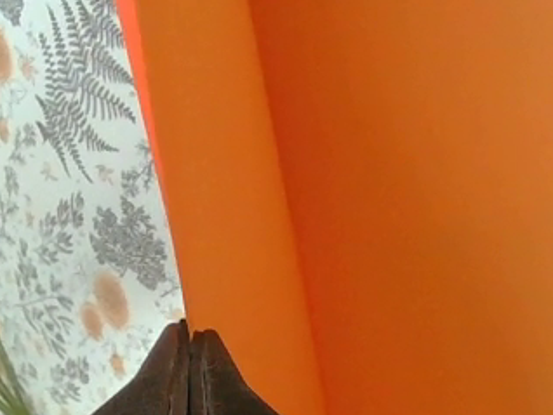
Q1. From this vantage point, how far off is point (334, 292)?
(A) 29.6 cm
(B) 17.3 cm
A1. (A)

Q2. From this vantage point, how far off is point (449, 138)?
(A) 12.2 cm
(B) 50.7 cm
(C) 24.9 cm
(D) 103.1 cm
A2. (C)

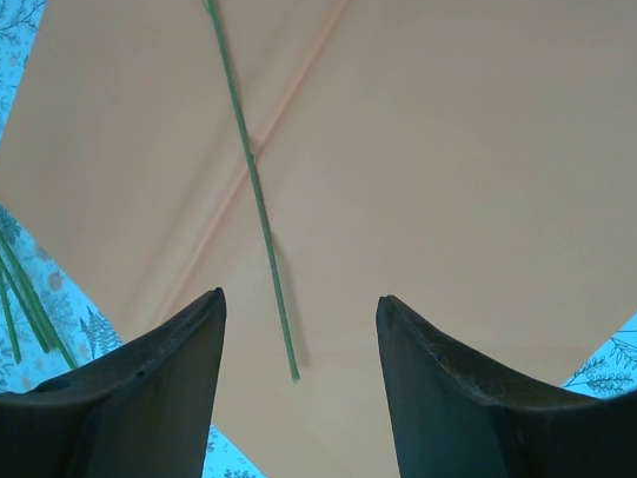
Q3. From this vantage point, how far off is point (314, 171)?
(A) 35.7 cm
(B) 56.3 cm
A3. (A)

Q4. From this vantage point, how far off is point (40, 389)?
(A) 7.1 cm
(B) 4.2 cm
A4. (A)

